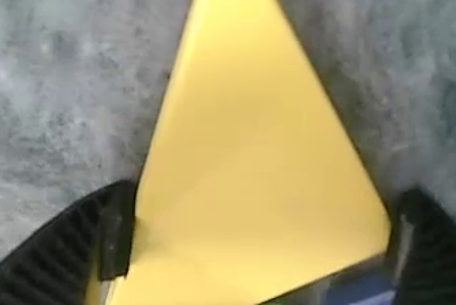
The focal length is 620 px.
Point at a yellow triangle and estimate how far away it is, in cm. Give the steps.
Pixel: (260, 203)
Edges: (153, 135), (378, 198)
Span in the image = √((378 - 153)² + (198 - 135)²) = 234 px
Real span ≈ 4.1 cm
Depth = focal length × real span / span in the image = 620 × 4.1 / 234 = 10.9 cm
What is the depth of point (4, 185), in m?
0.12
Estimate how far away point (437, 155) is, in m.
0.11
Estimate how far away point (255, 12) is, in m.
0.09
